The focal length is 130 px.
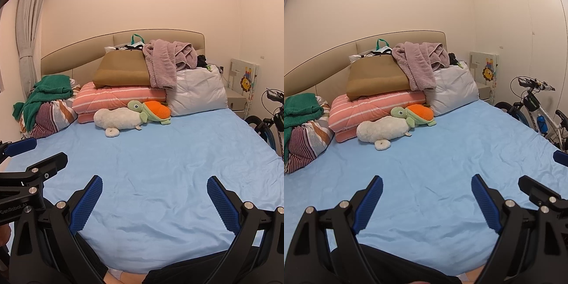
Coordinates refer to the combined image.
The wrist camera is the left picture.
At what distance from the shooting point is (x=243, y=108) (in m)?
1.18

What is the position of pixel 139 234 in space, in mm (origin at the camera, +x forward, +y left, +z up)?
(324, 13, -267)

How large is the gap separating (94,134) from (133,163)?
342mm

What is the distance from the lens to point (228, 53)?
1.10 meters

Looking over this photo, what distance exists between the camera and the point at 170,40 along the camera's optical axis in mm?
957

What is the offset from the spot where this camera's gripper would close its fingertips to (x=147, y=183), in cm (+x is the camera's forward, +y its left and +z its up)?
(34.2, -0.5, -11.3)

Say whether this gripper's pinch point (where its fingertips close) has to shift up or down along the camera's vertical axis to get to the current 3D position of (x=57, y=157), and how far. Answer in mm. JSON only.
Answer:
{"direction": "up", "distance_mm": 19}

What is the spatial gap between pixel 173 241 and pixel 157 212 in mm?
109

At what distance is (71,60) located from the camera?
100.9 cm

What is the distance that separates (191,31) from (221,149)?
3.979 ft

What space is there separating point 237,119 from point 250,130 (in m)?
0.14

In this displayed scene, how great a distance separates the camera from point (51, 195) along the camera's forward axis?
1.444 ft

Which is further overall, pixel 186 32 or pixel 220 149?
pixel 186 32

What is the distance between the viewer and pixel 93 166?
0.56 meters

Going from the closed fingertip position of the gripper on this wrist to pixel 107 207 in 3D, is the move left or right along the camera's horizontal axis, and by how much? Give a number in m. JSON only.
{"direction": "left", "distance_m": 0.134}

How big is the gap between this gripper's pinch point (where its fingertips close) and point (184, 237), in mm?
306

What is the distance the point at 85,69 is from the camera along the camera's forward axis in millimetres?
1081

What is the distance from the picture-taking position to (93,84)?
2.872 feet

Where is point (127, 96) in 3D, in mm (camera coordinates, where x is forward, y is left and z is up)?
(780, 87, 274)

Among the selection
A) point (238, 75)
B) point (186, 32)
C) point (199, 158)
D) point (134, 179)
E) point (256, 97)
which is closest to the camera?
point (134, 179)

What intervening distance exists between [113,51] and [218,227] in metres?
1.17

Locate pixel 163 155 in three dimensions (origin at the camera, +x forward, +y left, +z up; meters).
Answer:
(0.573, -0.091, -0.059)

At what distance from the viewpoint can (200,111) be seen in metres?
0.82

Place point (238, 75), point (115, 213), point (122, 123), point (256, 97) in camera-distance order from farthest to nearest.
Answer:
point (238, 75), point (256, 97), point (122, 123), point (115, 213)

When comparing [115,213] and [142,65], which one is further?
[142,65]

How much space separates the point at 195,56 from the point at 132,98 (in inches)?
19.80
